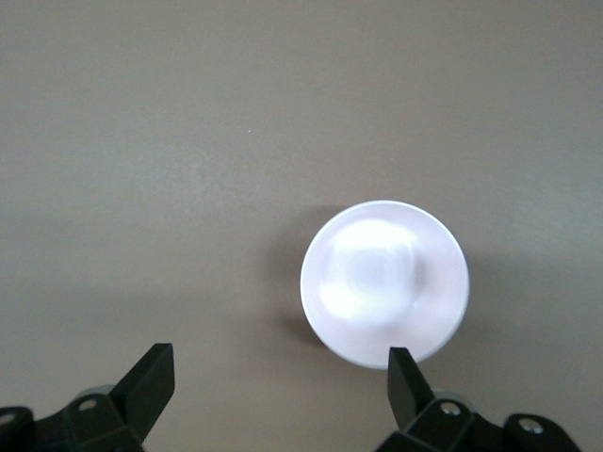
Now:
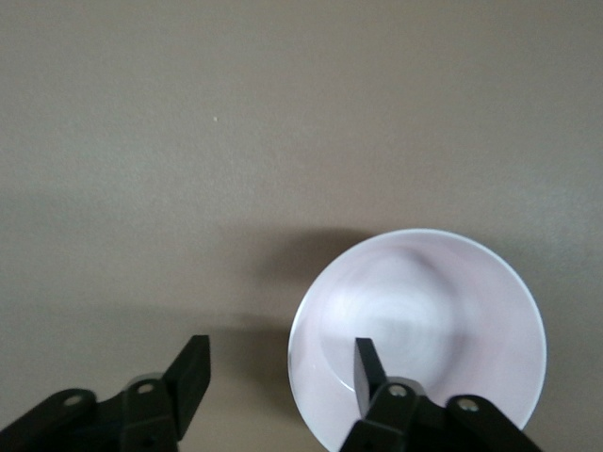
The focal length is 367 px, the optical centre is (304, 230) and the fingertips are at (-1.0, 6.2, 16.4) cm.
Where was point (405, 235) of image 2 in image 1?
[381, 205]
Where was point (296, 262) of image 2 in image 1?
[305, 230]
